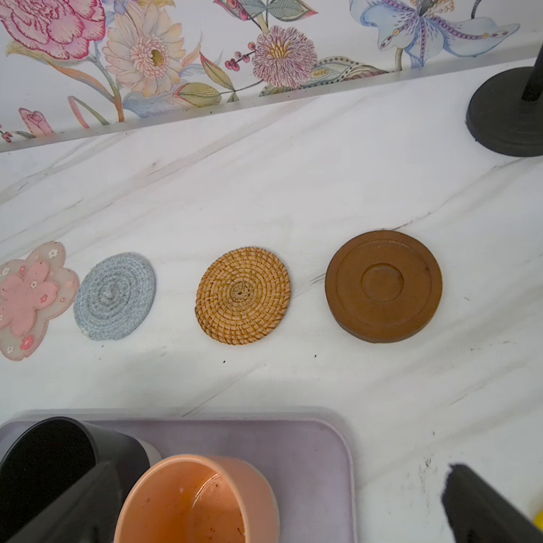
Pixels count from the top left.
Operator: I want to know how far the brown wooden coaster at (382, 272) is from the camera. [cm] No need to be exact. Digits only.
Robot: 34
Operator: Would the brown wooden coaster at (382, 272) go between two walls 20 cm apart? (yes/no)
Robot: yes
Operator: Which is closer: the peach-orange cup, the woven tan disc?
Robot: peach-orange cup
